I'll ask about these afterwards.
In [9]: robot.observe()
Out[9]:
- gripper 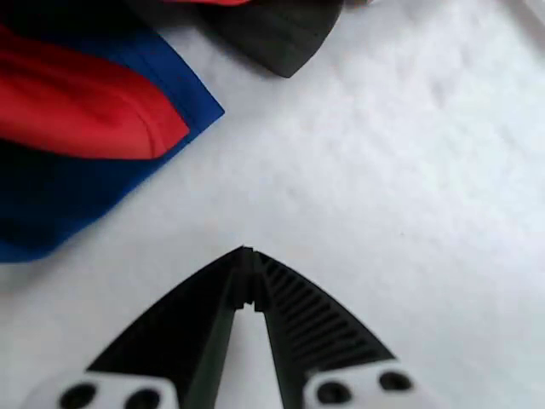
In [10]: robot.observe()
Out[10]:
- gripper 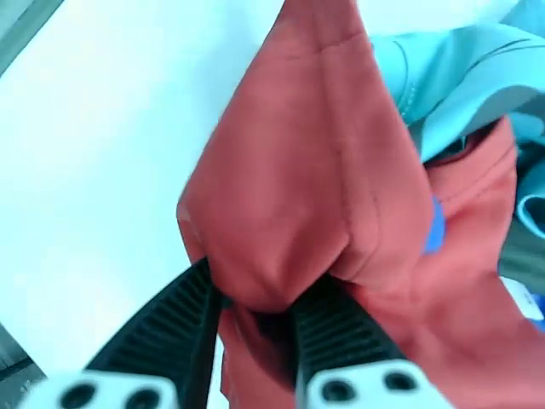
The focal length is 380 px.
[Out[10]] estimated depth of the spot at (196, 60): 0.244 meters.
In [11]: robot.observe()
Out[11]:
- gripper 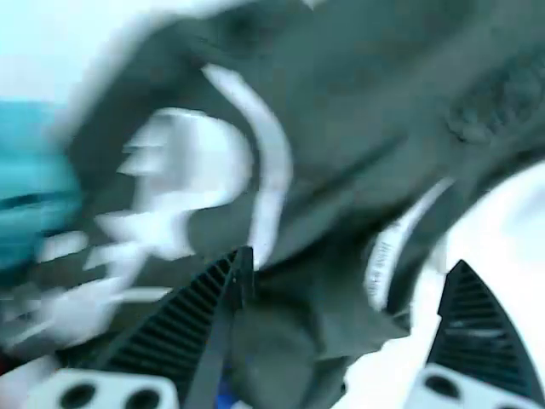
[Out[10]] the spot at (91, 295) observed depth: 0.259 meters.
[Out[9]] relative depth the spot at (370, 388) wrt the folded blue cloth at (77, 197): -0.069 meters.
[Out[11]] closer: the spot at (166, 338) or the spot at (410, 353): The spot at (166, 338).
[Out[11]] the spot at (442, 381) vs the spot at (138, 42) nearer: The spot at (442, 381).
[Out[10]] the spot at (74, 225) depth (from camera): 0.260 meters.
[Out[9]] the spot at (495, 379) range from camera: 0.141 meters.
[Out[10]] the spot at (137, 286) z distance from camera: 0.256 meters.
